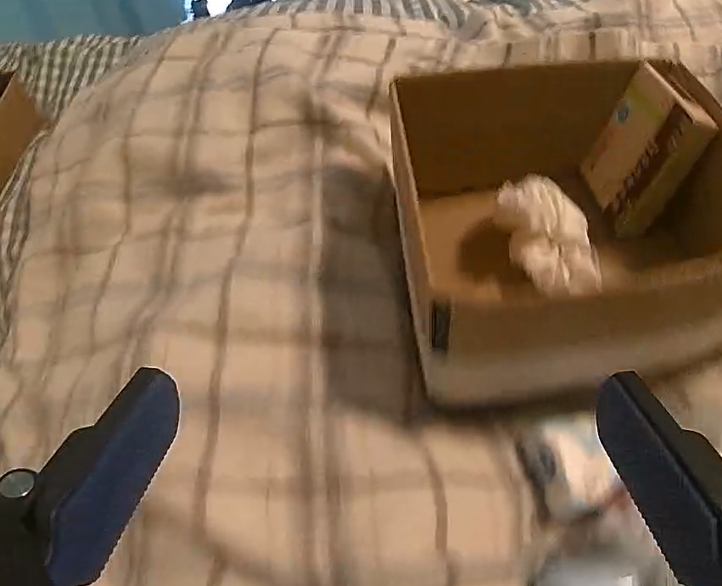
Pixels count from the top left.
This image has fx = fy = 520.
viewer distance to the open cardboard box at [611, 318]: 218 mm.
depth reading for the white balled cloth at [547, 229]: 328 mm.
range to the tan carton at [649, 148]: 307 mm.
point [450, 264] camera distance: 348 mm.
